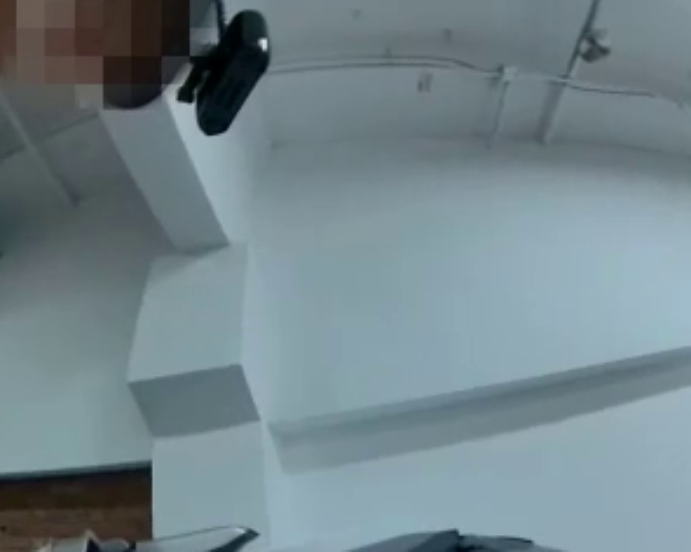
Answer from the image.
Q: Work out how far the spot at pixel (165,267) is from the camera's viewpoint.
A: about 136.3 centimeters
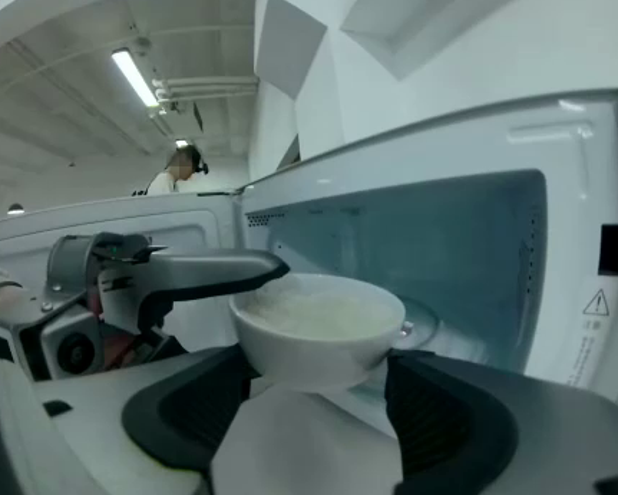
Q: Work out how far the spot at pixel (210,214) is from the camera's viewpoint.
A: about 24.5 centimeters
